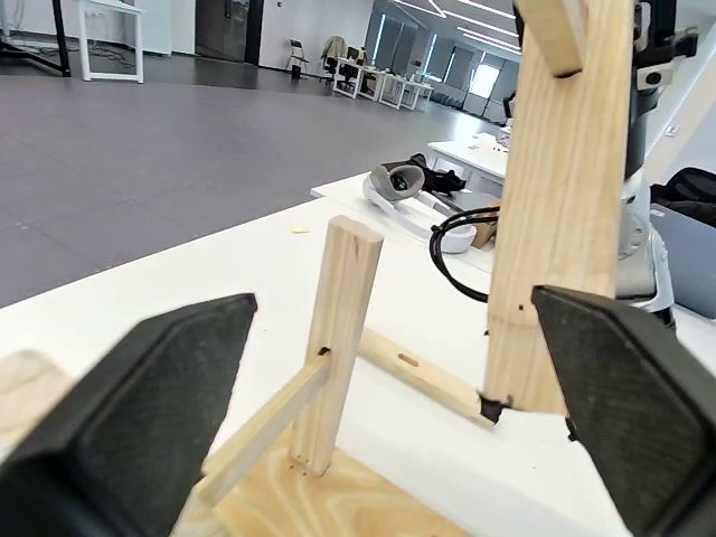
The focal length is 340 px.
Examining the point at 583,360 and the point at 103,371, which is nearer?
the point at 103,371

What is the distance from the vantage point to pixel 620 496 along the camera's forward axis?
0.07 meters

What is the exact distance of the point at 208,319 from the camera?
75 mm

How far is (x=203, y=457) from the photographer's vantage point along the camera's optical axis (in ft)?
0.24

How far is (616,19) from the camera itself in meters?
0.15

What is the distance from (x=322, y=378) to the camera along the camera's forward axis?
23.1cm

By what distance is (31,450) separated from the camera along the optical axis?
4.2 cm

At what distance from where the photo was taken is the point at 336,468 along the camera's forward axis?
0.28 meters

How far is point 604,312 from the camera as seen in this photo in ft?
0.23

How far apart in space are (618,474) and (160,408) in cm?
8.7

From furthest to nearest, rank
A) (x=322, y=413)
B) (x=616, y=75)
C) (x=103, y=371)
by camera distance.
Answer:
1. (x=322, y=413)
2. (x=616, y=75)
3. (x=103, y=371)

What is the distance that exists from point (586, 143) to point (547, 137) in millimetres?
18

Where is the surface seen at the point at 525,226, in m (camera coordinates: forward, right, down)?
(0.174, 0.075, -0.031)

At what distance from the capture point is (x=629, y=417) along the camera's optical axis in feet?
0.20

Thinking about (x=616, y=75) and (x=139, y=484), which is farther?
(x=616, y=75)

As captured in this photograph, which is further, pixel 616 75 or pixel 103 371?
pixel 616 75

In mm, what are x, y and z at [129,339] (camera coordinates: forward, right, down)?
(62, -46, 10)

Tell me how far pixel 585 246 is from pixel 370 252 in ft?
0.36

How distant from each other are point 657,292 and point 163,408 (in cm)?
33.0

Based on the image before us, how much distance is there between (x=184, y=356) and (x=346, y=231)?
0.460 ft

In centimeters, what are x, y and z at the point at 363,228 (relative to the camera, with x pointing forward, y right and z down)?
(20.4, -0.9, -3.5)

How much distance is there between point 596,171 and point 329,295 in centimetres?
15.8

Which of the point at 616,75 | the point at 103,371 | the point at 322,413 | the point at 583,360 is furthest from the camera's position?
the point at 322,413
